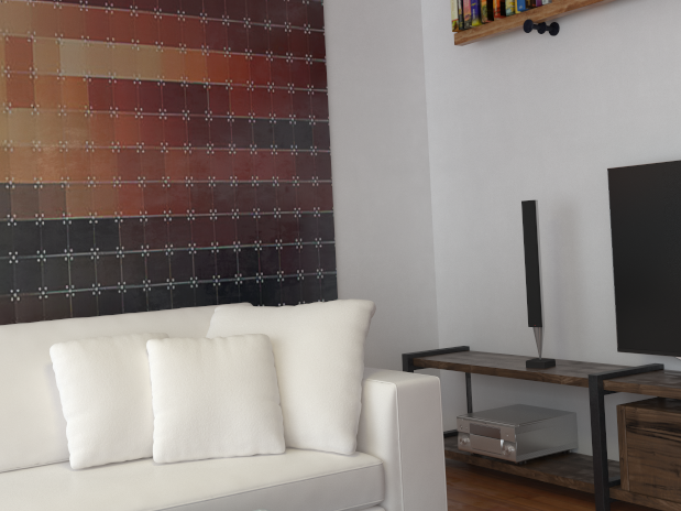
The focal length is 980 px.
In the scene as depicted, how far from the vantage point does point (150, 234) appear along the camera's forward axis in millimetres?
4082

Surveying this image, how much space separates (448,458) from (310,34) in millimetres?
2091

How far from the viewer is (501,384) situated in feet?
15.0

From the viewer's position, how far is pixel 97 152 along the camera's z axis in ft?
13.0

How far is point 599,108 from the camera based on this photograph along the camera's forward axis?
3.99m

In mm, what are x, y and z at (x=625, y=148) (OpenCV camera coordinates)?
(1142, -430, 3891)

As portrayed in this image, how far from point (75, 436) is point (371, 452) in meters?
0.89

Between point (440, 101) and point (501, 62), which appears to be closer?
point (501, 62)

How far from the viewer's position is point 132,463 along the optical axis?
295 centimetres

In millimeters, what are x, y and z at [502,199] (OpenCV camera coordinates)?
(748, -257, 4501)

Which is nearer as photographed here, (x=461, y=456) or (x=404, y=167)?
(x=461, y=456)

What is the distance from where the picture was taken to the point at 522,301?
4.43 m

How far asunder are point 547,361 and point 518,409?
430 mm

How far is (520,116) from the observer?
437 cm

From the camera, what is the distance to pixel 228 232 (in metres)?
4.28

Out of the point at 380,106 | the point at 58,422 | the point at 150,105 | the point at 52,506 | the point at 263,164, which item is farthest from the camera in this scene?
the point at 380,106

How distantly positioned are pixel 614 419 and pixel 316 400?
158 centimetres

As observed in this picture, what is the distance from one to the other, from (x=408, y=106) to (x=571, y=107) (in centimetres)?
99

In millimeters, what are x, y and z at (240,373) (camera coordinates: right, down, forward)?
(-305, 360, 2996)

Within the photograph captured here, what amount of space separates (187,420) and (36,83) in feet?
5.46

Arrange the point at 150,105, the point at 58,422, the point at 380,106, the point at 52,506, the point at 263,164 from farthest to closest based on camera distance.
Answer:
the point at 380,106 > the point at 263,164 > the point at 150,105 > the point at 58,422 > the point at 52,506

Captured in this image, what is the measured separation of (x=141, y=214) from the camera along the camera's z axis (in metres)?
4.06

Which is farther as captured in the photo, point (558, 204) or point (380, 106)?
point (380, 106)
